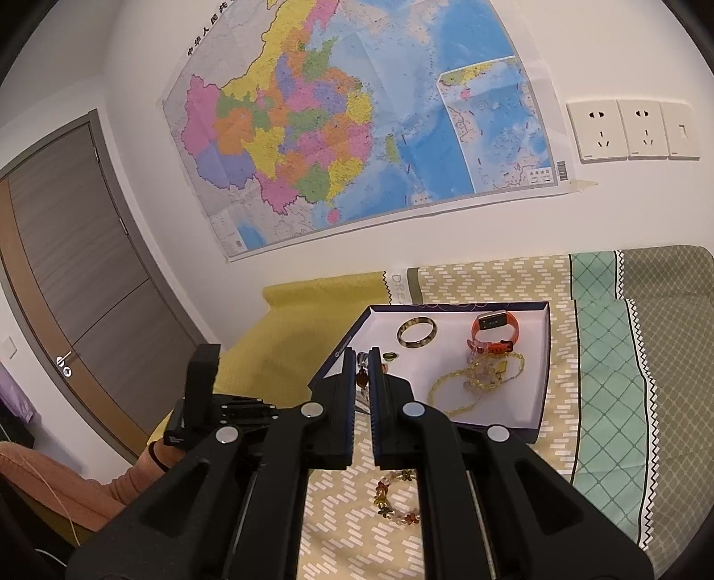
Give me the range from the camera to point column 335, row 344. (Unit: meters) 0.479 m
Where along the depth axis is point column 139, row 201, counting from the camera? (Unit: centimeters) 105.8 cm
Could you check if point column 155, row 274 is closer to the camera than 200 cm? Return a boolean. true
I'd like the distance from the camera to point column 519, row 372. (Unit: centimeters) 26.9 cm
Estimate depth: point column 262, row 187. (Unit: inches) 23.0 in
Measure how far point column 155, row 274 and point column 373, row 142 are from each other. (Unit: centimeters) 142.6 cm
